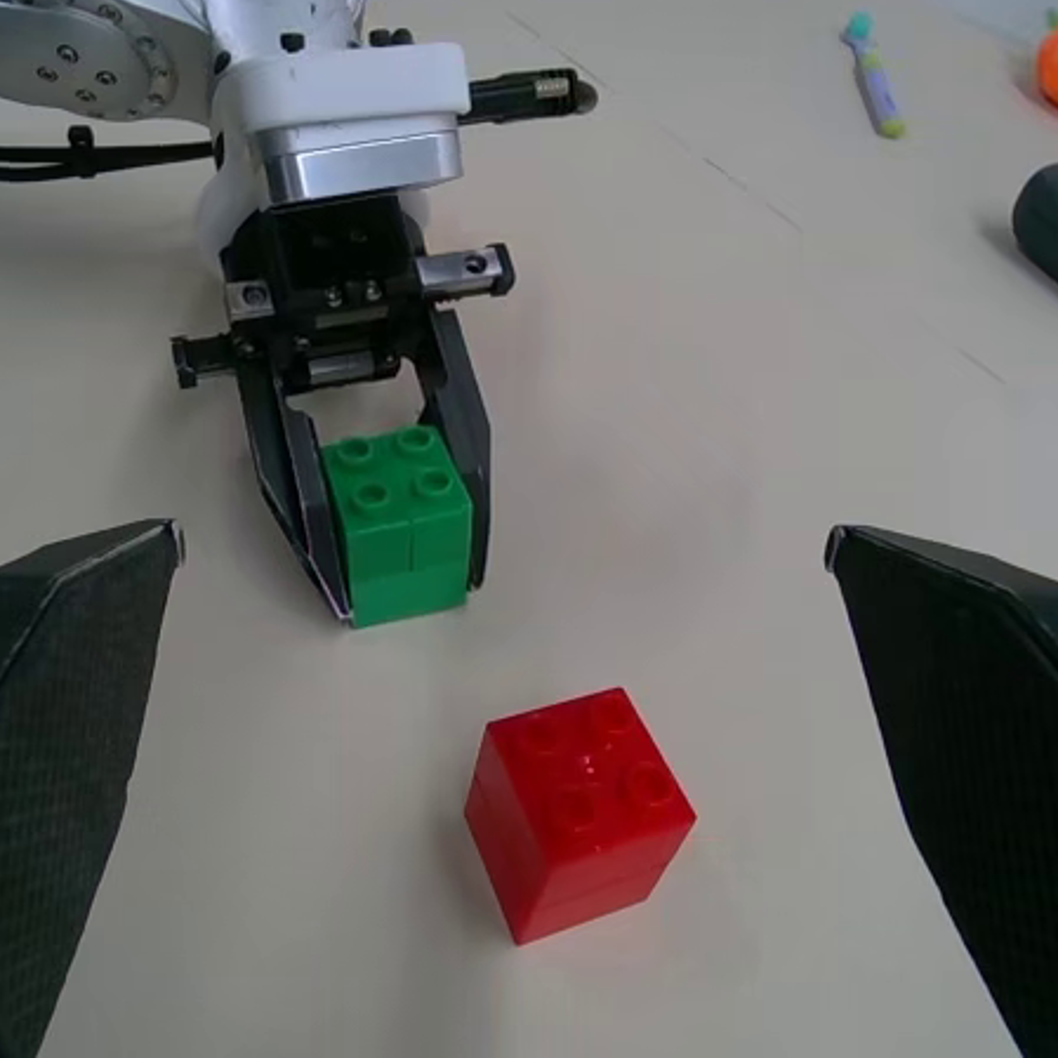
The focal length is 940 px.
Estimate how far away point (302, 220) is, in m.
0.235
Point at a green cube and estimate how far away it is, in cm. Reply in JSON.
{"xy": [401, 512], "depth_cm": 21.8}
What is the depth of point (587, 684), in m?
0.232
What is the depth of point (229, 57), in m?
0.242
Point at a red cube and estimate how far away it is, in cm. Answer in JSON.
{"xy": [576, 814], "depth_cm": 16.8}
